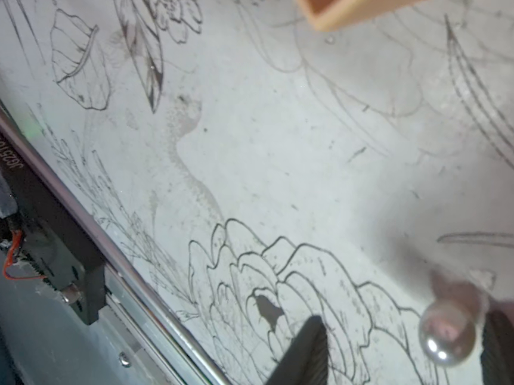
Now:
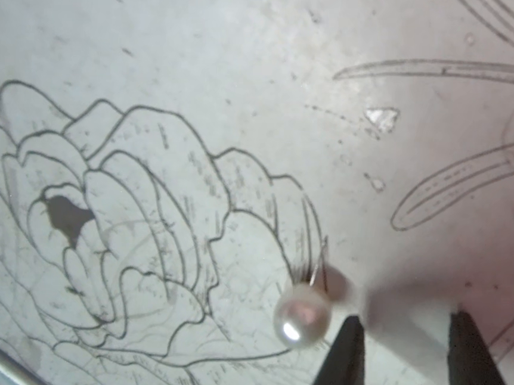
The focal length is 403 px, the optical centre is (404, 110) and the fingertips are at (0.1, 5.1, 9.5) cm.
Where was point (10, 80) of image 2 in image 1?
[230, 218]
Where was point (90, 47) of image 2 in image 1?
[273, 202]
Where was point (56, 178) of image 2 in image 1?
[260, 283]
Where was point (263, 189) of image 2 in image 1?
[394, 316]
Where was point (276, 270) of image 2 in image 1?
[412, 381]
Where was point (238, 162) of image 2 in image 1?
[374, 293]
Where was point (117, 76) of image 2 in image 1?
[289, 222]
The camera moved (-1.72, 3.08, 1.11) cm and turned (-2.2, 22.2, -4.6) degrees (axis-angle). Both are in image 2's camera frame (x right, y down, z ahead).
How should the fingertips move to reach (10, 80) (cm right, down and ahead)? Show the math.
In image 1: (230, 218)
Lens distortion: small, but non-square pixels can throw off triangulation
Depth ≈ 9.9 cm
Right of the camera = (x - centre x) * depth / focal length = (10 - 404) * 9.9 / 403 = -9.7 cm
Down from the camera = (y - centre y) * depth / focal length = (80 - 110) * 9.9 / 403 = -0.7 cm
Offset = (right, down, depth) - fingertips = (-9.7, -0.7, 9.9) - (0.1, 5.1, 9.5) = (-9.8, -5.8, 0.4) cm
Is that point where the fingertips would close? no
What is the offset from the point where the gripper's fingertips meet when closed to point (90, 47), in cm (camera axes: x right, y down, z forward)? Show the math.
In image 1: (273, 202)
Lens distortion: small, but non-square pixels can throw off triangulation
Depth ≈ 9.1 cm
Right of the camera = (x - centre x) * depth / focal length = (90 - 404) * 9.1 / 403 = -7.1 cm
Down from the camera = (y - centre y) * depth / focal length = (47 - 110) * 9.1 / 403 = -1.4 cm
Offset = (right, down, depth) - fingertips = (-7.1, -1.4, 9.1) - (0.1, 5.1, 9.5) = (-7.2, -6.5, -0.4) cm
Is that point where the fingertips would close? no
